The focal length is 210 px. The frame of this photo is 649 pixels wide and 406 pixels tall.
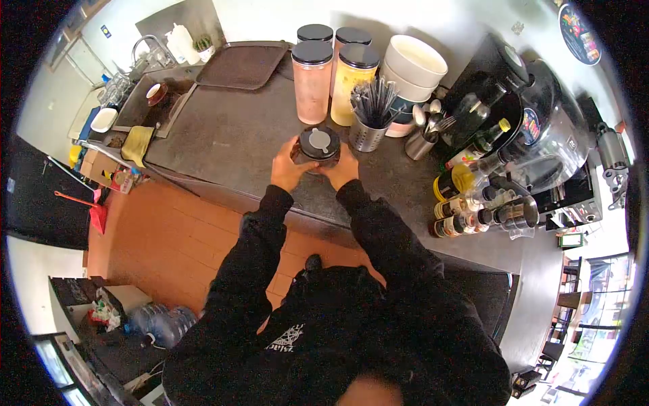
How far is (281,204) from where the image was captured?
40.3 centimetres

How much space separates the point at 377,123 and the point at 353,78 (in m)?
0.127

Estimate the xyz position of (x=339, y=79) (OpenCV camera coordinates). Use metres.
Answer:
(0.036, -0.306, 0.413)

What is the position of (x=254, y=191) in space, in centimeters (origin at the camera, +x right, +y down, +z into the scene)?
(-19.2, -5.4, 55.0)

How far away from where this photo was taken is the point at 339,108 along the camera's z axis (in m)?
0.502

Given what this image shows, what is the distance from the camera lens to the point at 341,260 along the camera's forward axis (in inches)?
48.23

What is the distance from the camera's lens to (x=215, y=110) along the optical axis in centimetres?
58.3

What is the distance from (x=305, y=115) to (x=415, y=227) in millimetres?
428

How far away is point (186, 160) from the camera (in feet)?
1.791

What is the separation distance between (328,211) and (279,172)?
0.178m

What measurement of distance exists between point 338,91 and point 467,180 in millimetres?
418

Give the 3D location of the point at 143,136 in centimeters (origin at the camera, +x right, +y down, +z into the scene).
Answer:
(-73.2, -30.3, 56.0)

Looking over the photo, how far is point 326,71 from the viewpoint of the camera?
0.392 meters

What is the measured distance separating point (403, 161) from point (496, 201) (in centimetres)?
33.1

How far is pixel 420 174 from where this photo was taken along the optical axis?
0.564m

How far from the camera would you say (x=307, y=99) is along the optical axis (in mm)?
472

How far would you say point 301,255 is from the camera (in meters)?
1.322
